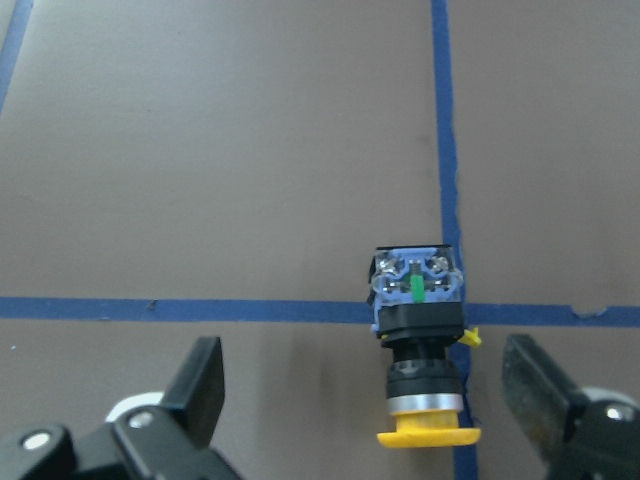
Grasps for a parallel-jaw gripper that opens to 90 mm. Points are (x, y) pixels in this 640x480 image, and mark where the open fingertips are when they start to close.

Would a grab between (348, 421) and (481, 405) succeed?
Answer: Yes

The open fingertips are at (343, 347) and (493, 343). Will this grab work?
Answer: Yes

